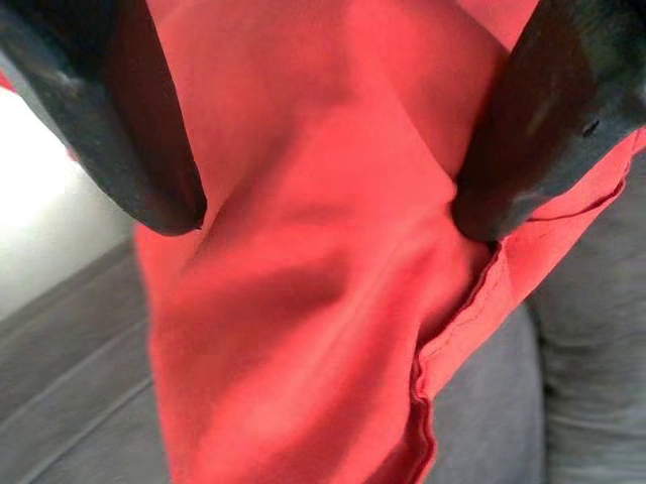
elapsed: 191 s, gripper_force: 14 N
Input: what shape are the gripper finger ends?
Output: They taper down to blunt, rounded tips.
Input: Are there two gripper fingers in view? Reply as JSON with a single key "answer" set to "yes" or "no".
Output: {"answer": "yes"}
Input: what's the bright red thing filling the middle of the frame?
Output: It's a piece of red fabric with a stitched hem, possibly a garment.
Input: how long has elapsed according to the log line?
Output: The elapsed time is 191 s.
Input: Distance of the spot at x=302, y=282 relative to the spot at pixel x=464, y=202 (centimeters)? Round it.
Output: 4 centimetres
